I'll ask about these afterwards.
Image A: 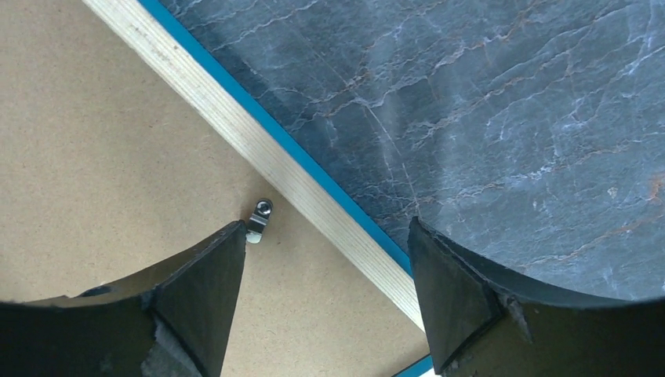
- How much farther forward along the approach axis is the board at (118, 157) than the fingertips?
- 0.9 inches more.
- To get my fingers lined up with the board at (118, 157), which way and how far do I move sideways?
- 3.6 inches left.
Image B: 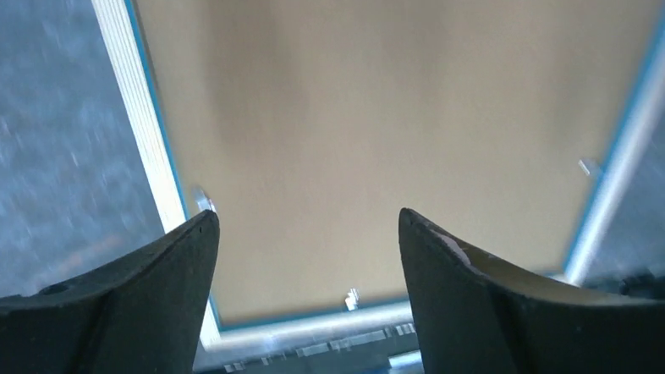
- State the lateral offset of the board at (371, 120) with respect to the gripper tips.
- From here, 1.6 inches right.
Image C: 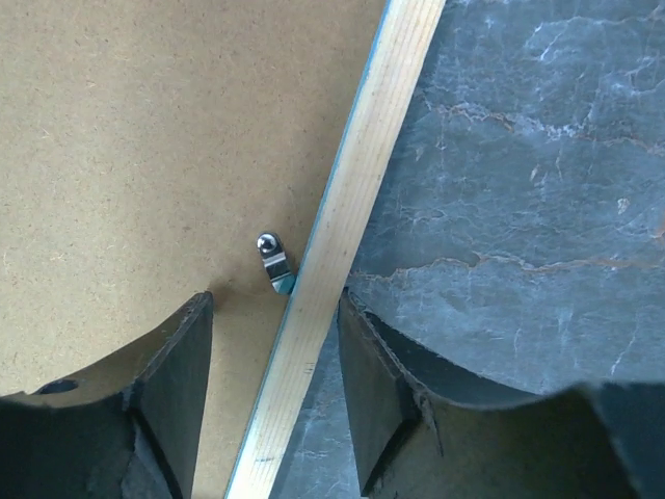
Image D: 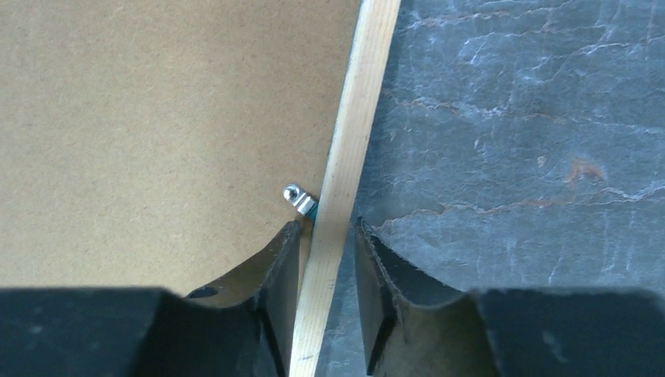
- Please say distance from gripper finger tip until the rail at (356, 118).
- Something like 1.9 inches.
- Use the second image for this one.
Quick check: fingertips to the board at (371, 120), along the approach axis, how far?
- About 3.7 inches along the axis.
